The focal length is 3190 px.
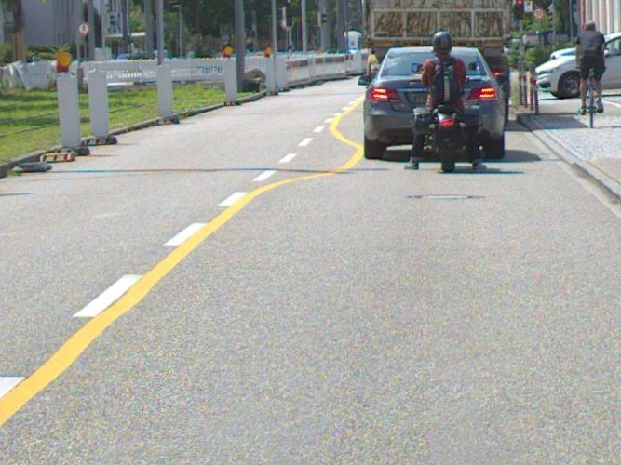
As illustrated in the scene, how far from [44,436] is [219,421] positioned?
0.77m

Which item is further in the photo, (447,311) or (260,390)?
(447,311)

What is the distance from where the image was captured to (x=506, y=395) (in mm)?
13834

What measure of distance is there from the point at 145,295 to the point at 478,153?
63.3 feet

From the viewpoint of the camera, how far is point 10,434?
12344 millimetres

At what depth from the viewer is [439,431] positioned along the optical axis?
12.5 metres

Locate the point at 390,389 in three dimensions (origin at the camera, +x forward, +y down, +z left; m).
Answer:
(13.95, 0.68, -0.35)

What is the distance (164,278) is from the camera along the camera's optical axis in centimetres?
1982

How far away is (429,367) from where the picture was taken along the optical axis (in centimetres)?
1483

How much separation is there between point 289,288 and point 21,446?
7.14 m

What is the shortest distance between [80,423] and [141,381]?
1550 mm

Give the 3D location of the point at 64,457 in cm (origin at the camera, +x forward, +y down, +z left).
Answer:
(1174, 81, 90)

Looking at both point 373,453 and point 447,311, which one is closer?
point 373,453

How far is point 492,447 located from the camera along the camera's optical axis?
11984 millimetres

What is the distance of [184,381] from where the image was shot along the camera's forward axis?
46.6ft

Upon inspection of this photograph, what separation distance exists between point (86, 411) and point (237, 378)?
1377mm

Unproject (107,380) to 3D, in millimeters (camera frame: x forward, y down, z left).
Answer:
(14189, 649, 895)

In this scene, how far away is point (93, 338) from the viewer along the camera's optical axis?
52.4ft

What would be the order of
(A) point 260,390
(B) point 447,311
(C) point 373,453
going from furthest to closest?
(B) point 447,311
(A) point 260,390
(C) point 373,453

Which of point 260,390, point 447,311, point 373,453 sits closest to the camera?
point 373,453

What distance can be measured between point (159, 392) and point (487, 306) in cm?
458

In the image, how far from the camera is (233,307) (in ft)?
58.9
